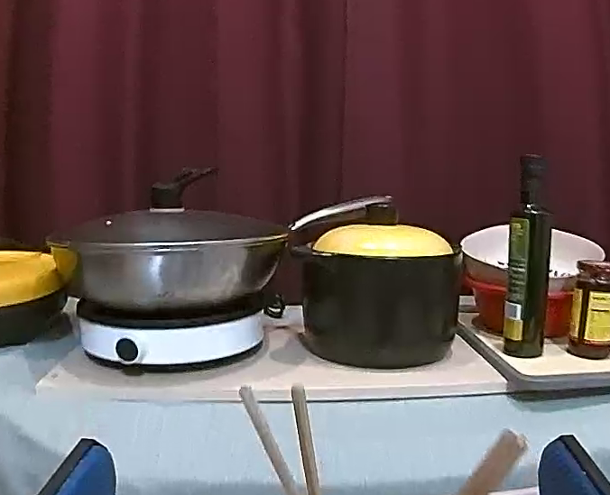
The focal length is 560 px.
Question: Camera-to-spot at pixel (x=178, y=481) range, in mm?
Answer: Roughly 518 mm.

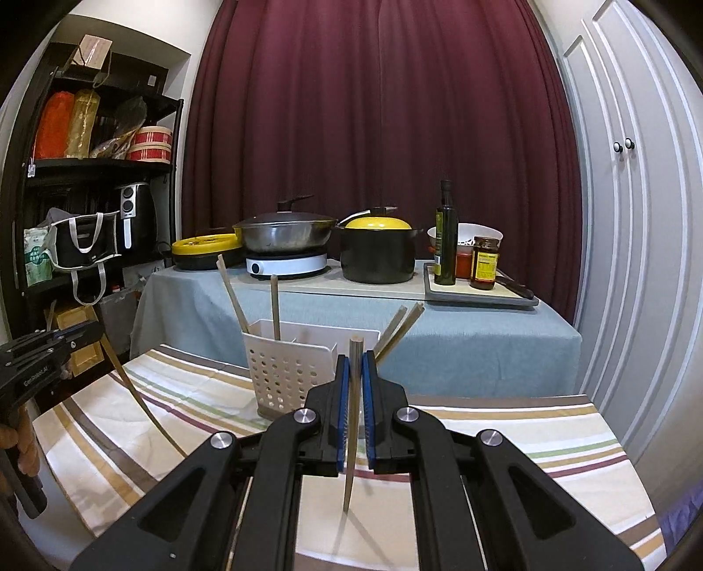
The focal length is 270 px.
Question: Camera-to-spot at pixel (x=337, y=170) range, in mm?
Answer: Roughly 1024 mm.

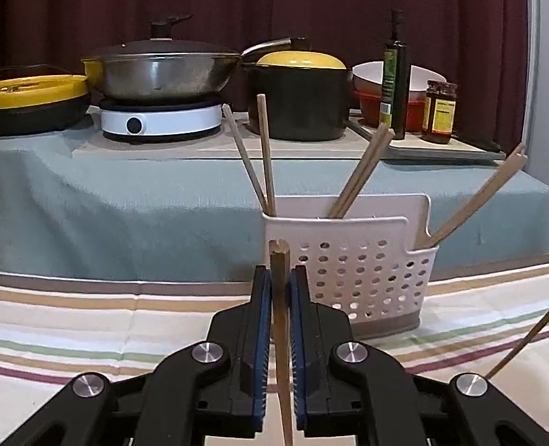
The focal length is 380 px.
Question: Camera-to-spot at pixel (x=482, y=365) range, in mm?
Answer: Roughly 349 mm.

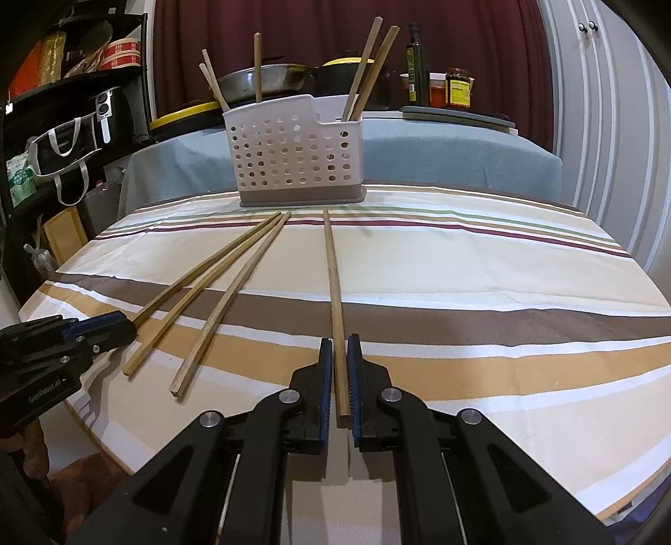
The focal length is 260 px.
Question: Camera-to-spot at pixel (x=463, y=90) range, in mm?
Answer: Roughly 452 mm.

